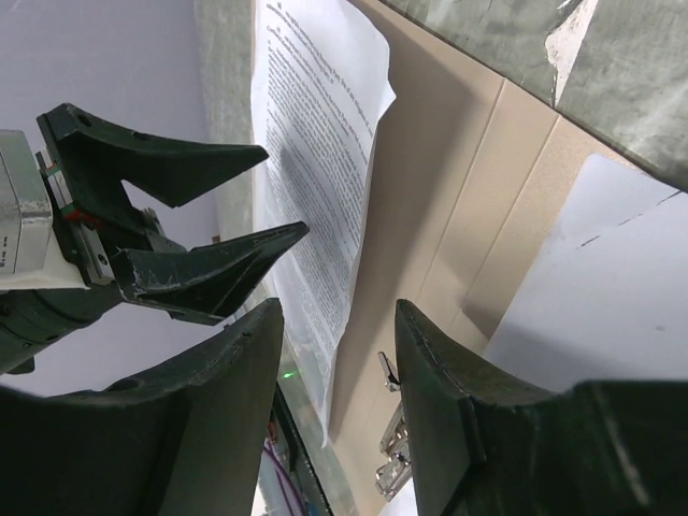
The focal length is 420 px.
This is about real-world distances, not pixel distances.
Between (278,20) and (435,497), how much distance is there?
0.25 metres

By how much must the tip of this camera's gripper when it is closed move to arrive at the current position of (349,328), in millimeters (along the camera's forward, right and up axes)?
(100, 4, -24)

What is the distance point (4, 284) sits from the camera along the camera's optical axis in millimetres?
163

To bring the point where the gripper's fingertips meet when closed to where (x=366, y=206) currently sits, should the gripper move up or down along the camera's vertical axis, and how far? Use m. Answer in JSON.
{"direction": "up", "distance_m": 0.040}

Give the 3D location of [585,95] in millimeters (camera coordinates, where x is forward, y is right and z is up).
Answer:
(95, 53, 36)

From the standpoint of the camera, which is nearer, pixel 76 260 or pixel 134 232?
pixel 76 260

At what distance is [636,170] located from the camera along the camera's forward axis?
87 mm

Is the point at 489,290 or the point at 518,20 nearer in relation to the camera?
the point at 518,20

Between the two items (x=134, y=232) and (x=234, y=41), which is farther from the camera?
(x=234, y=41)

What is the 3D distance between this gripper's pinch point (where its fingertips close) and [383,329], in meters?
0.07

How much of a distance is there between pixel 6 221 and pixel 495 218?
162 mm

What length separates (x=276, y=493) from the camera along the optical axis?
24.87 inches

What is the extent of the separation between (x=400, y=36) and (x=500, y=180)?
0.223 ft

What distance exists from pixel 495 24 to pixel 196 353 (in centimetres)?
11.3

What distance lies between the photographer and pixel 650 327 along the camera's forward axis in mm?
91

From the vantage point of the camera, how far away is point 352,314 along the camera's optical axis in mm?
242

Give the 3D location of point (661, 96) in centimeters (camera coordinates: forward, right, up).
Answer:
(8.1, 6.0, 3.1)

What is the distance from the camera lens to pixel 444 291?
158 millimetres

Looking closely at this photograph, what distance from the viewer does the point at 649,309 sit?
0.09 meters

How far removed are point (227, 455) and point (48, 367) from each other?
790 mm

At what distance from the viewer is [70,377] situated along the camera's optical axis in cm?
72.6

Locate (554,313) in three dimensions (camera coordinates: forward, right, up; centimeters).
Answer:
(11.4, 5.4, -1.6)

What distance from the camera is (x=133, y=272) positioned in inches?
7.14

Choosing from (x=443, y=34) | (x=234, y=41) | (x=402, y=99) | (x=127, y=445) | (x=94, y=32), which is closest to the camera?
(x=127, y=445)

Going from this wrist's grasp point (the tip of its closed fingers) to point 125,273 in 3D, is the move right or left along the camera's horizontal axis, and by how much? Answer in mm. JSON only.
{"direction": "left", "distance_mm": 93}

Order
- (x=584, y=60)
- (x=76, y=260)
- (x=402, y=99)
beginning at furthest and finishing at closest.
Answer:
1. (x=76, y=260)
2. (x=402, y=99)
3. (x=584, y=60)

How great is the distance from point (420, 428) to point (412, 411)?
0.044ft
